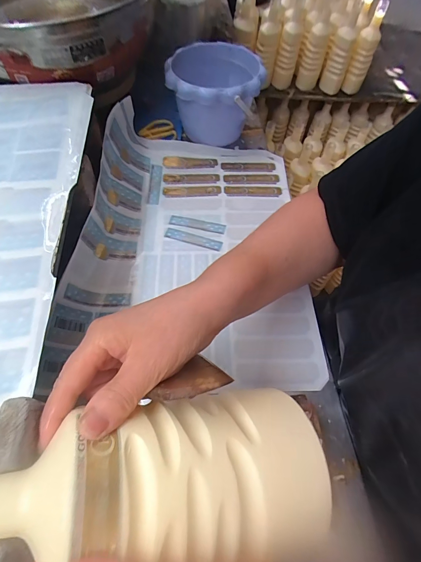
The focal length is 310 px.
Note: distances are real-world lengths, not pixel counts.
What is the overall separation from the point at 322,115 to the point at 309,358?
1.211 meters

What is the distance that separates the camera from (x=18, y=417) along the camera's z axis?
19.2cm

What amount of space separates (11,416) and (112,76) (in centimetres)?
44.0

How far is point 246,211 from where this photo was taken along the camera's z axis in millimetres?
483

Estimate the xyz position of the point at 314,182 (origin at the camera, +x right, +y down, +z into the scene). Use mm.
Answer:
(334, -318, 1012)

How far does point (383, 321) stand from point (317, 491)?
0.435 ft

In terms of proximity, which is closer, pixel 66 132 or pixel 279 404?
pixel 279 404

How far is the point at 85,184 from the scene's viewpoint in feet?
1.202

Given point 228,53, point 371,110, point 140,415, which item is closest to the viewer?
point 140,415

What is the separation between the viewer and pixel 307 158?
1102 millimetres

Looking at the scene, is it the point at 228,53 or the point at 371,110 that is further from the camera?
the point at 371,110

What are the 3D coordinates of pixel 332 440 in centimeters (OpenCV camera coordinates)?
(12.8, 16.7, 32.9)

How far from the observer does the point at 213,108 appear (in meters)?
0.468

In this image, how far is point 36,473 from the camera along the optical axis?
0.182 meters

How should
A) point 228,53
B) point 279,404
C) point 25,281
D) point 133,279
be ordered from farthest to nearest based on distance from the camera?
point 228,53, point 133,279, point 25,281, point 279,404

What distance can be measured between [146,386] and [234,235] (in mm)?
301

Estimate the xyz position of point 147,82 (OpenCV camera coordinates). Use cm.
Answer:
(-11.7, -37.3, 58.9)

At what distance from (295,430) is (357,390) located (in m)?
0.078

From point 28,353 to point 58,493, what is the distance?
0.104 metres

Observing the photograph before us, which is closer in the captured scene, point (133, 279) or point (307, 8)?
point (133, 279)

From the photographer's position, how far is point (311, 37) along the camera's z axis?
3.390ft

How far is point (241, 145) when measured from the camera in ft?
1.827

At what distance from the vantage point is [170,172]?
20.40 inches
